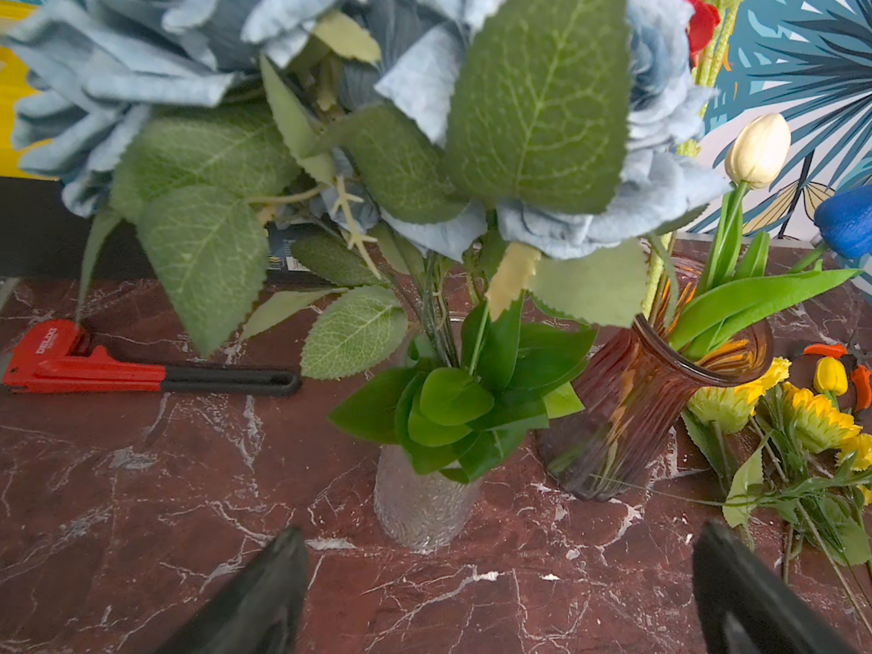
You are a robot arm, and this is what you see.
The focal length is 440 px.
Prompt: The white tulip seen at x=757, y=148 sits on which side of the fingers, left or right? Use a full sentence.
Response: Compared with the jaws, the white tulip seen at x=757, y=148 is off to the right.

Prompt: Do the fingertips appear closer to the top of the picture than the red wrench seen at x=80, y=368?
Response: No.

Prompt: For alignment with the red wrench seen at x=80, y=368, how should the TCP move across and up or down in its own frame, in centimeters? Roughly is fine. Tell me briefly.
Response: It's 35cm to the left and 13cm down.

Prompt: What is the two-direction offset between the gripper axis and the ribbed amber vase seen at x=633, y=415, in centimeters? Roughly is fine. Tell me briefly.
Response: It's 10cm to the right and 13cm down.

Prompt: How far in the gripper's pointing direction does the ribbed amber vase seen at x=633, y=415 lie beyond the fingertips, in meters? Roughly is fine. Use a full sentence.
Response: For the fingertips to be even with the ribbed amber vase seen at x=633, y=415, the arm must advance 0.19m.

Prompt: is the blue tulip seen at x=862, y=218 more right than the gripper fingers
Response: yes

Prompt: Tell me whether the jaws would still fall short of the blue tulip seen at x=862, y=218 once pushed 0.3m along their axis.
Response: no

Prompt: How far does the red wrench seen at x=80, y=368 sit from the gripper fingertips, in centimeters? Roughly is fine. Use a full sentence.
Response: Measured at the fingertips, my distance to the red wrench seen at x=80, y=368 is 44cm.

